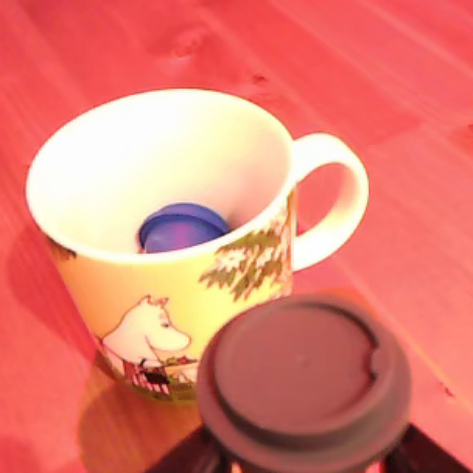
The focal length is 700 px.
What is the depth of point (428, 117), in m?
0.36
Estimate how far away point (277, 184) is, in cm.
22.4
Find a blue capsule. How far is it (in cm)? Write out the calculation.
Pixel: (181, 226)
Opposite edges: (137, 236), (220, 215)
Apparent size = √((220 - 137)² + (236 - 215)²) = 86 px
Actual size ≈ 3.1 cm
Depth = focal length · actual size / apparent size = 700 · 3.1 / 86 = 25.2 cm
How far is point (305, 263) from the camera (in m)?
0.27
